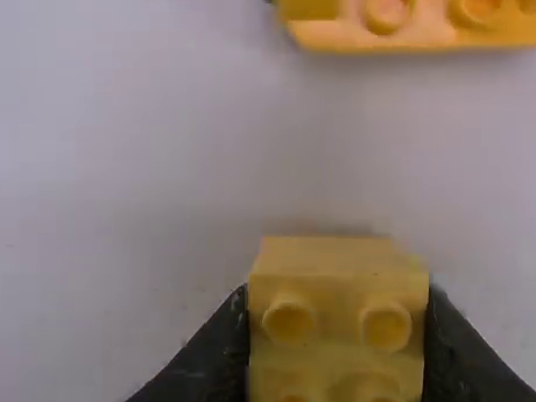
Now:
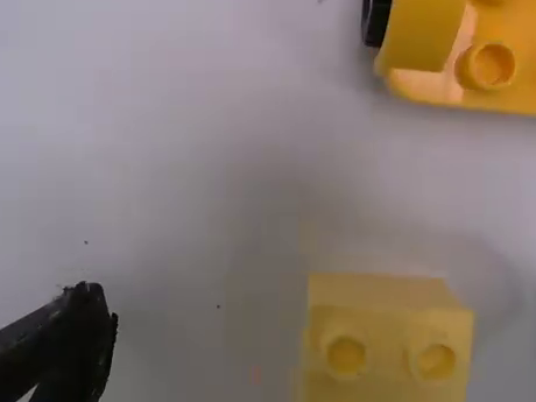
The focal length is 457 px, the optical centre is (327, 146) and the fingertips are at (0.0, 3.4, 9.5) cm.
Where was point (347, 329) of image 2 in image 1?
[290, 298]
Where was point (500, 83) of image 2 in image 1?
[403, 21]
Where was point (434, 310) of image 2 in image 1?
[381, 270]
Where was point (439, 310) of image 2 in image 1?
[384, 270]
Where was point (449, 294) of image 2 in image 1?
[399, 253]
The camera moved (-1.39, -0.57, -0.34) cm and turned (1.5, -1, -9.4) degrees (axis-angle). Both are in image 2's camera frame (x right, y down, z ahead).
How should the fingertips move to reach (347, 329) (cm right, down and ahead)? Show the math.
Same point in image 1: (290, 298)
Lens distortion: small
Without the rotation = (290, 298) rotated by (-1.5, 1, 9.4) degrees = (272, 304)
Disparity in x = 272 - 347 = -75 px
Pixels from centre = 272 - 327 = -55 px
Depth = (focal length * move right - pixels from centre * move ahead) / disparity = (457 * (-1.39) - (-55) * (-0.34)) / (-75) = (-635.23 - 18.7) / (-75) = -653.93 / (-75) = 8.7 cm
Right of the camera = (x - centre x) * depth / focal length = (347 - 327) * 8.7 / 457 = 0.4 cm
Down from the camera = (y - centre y) * depth / focal length = (329 - 146) * 8.7 / 457 = 3.5 cm
From the fingertips = (right, down, depth) - fingertips = (0.4, 3.5, 8.7) - (0.0, 3.4, 9.5) = (0.4, 0.1, -0.8) cm
Between the fingers? yes
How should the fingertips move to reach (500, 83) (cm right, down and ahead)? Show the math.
Same point in image 1: (403, 21)
Lens distortion: small
Without the rotation = (403, 21) rotated by (-1.5, 1, 9.4) degrees = (429, 48)
Disparity in x = 429 - 500 = -71 px
Pixels from centre = 429 - 327 = 102 px
Depth = (focal length * move right - pixels from centre * move ahead) / disparity = (457 * (-1.39) - 102 * (-0.34)) / (-71) = (-635.23 - (-34.68)) / (-71) = -600.55 / (-71) = 8.5 cm
Right of the camera = (x - centre x) * depth / focal length = (500 - 327) * 8.5 / 457 = 3.2 cm
Down from the camera = (y - centre y) * depth / focal length = (83 - 146) * 8.5 / 457 = -1.2 cm
From the fingertips = (right, down, depth) - fingertips = (3.2, -1.2, 8.5) - (0.0, 3.4, 9.5) = (3.2, -4.6, -1.0) cm
Between the fingers? no
